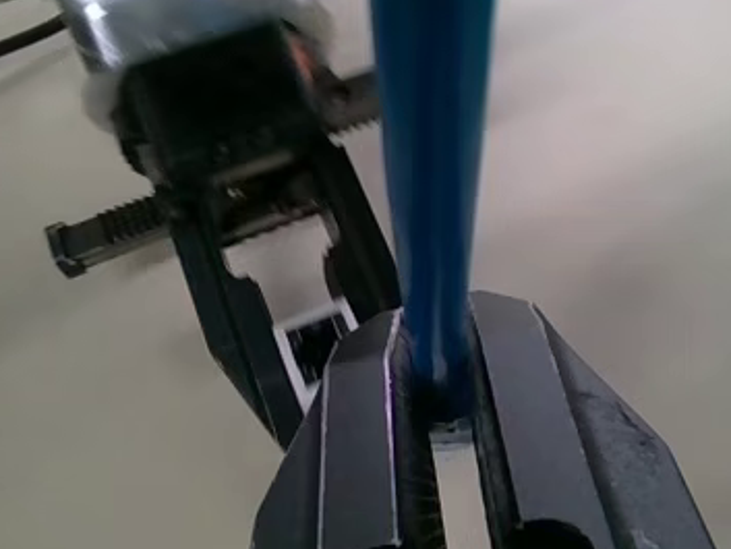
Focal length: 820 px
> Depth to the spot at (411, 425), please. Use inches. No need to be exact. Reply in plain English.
The depth is 3 in.
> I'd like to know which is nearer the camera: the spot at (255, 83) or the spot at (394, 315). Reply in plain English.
Should be the spot at (394, 315).
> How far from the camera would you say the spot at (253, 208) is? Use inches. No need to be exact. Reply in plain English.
I'd say 7 in.
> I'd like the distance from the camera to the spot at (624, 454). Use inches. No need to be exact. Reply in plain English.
Maybe 3 in.
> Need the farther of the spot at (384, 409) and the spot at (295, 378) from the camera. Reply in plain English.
The spot at (295, 378) is the more distant one.
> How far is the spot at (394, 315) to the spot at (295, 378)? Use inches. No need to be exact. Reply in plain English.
~3 in
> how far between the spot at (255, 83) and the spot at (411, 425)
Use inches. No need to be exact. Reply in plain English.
Around 4 in, point to point.
